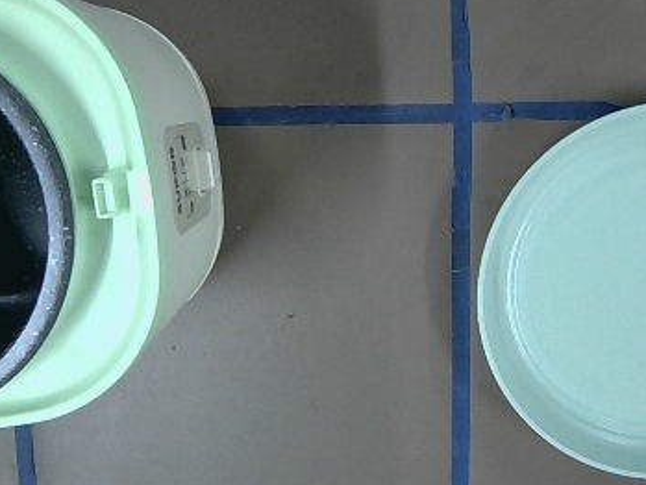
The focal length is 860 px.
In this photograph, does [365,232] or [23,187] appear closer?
[23,187]

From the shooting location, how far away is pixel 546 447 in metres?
0.478

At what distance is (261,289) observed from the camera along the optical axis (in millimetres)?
478

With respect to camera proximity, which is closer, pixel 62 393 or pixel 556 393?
pixel 62 393

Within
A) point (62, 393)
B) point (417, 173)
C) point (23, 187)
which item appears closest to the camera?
point (62, 393)

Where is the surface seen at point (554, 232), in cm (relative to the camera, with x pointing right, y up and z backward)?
(12.2, 0.5, -44.4)

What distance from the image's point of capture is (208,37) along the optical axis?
45.4 cm

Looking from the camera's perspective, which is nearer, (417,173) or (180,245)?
(180,245)

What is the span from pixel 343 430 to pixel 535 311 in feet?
0.421

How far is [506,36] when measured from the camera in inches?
17.19

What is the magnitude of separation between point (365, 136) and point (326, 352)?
123 millimetres

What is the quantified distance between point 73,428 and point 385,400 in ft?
0.586

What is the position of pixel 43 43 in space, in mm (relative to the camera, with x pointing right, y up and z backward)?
(-94, 67, -297)

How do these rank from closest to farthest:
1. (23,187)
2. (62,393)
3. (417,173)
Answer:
(62,393), (23,187), (417,173)

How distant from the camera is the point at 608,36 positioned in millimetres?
431

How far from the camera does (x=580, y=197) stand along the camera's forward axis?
43.9 centimetres

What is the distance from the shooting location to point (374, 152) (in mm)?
456

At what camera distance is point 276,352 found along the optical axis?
0.484 meters

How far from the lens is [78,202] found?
0.986 feet

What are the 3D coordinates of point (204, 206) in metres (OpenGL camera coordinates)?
(-0.053, 0.017, -0.396)

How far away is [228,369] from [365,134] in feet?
0.501

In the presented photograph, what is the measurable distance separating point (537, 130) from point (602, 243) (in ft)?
0.228

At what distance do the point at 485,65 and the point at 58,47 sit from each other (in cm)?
22.7
